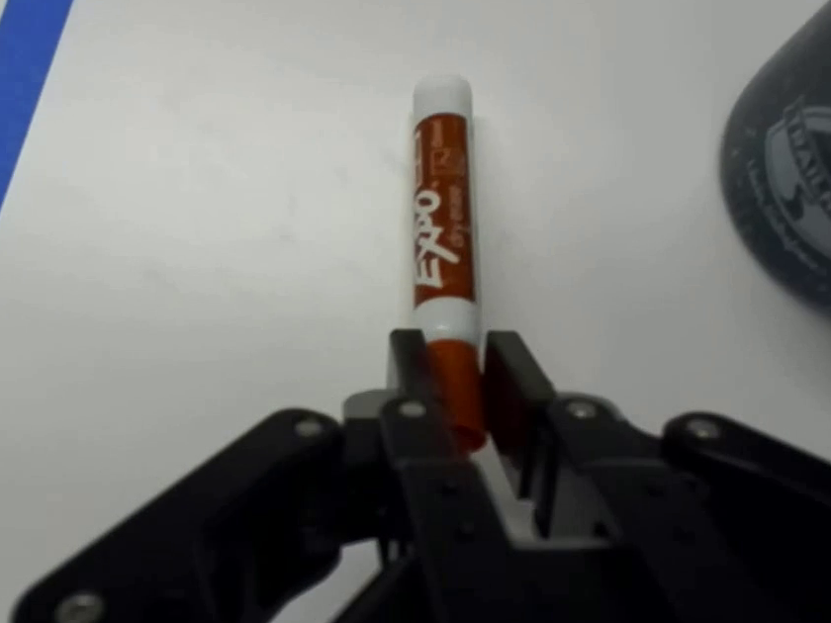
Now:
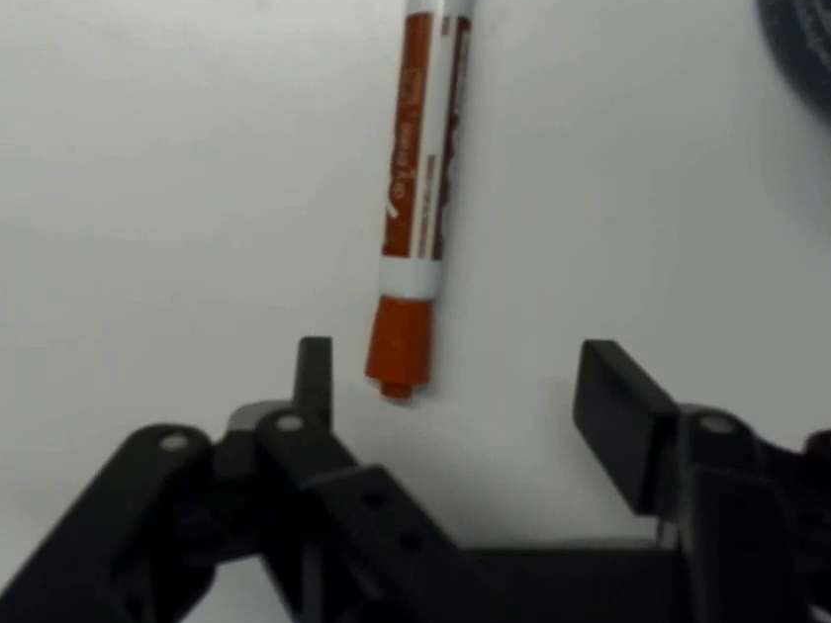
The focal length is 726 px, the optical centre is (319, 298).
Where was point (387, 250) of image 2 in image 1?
moved
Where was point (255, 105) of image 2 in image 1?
[286, 327]
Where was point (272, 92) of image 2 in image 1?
[301, 315]
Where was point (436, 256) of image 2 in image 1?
moved
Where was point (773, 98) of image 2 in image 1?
[763, 294]
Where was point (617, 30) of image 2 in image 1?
[610, 243]
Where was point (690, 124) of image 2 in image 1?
[691, 321]
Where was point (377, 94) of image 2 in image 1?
[398, 311]
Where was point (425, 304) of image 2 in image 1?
moved
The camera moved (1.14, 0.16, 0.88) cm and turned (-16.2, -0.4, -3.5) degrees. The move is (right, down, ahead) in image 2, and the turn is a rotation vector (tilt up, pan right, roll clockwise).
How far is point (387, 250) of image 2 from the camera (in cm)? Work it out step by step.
Same point in image 1: it moved, so can't triangulate
Depth ≈ 20.7 cm
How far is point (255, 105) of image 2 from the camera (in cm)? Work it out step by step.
Same point in image 1: (286, 327)
Lens distortion: small
Without the rotation = (286, 327) rotated by (16.2, 0.4, 3.5) degrees = (295, 116)
Disparity in x = 295 − 255 = 40 px
Pixels from centre = 295 − 319 = -24 px
Depth = (focal length × move right − pixels from centre × move ahead) ÷ disparity = (726 × 1.14 − (-24) × 0.88) ÷ 40 = (827.64 − (-21.12)) ÷ 40 = 848.76 ÷ 40 = 21.2 cm
